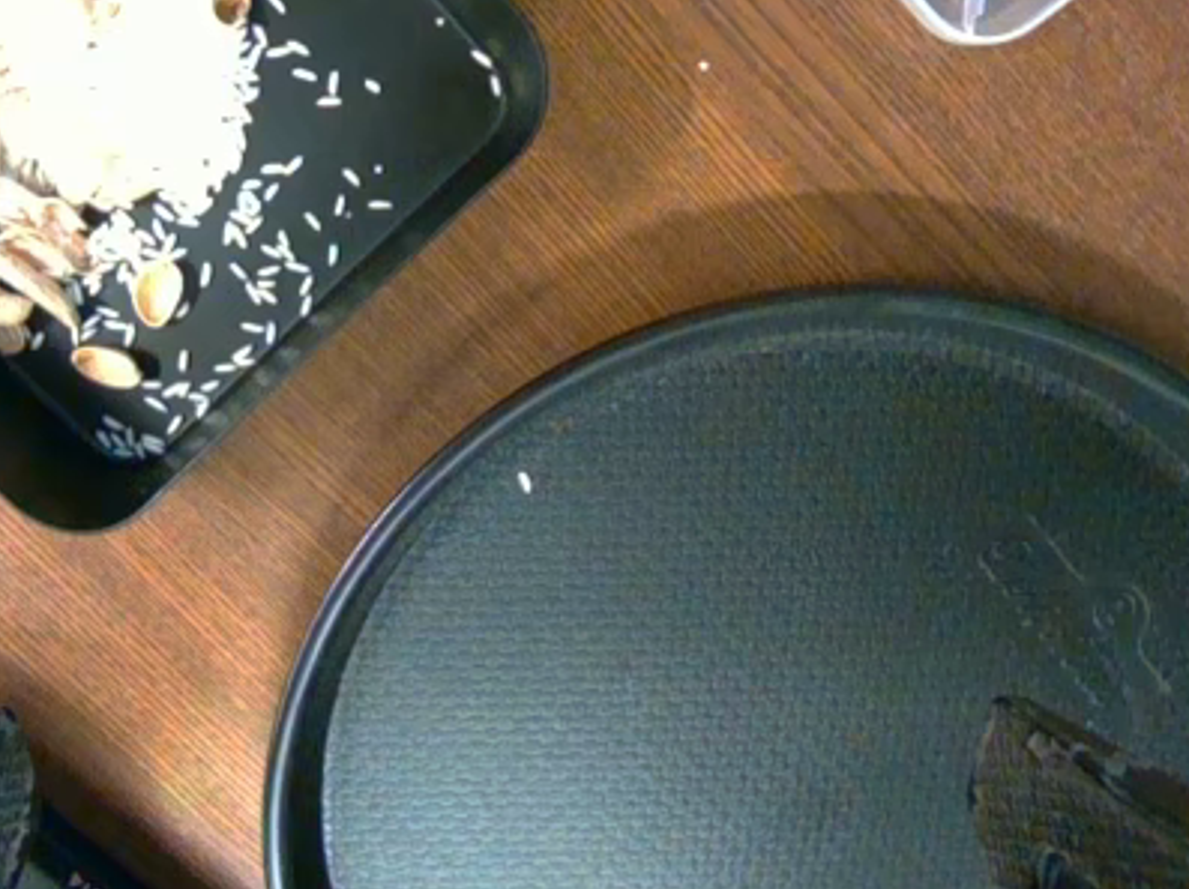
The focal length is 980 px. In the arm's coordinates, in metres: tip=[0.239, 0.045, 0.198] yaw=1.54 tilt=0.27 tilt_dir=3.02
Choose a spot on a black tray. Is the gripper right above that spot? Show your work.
Black tray: at (825, 519)
Going straight down, the gripper lands at: (492, 391)
Offset right in the image ≈ 0.107 m
Offset up in the image ≈ -0.041 m
Image right, in the arm's axes = (cos(yaw), sin(yaw)) = (cos(1.54), sin(1.54)) = (0.031, 1.000)
Image up, in the arm's axes = (-sin(yaw), cos(yaw)) = (-1.000, 0.031)
Move = offset right * image right + offset up * image up = 0.107 * (0.031, 1.000) + (-0.041) * (-1.000, 0.031) = (0.044, 0.106) m
New position = tip + move = (0.239, 0.045) + (0.044, 0.106) = (0.283, 0.151) m
Distance to move = sqrt(0.044^2 + 0.106^2) = 0.115 m
Lined up (within 0.02 m)? 0.115 >= 0.02, so no
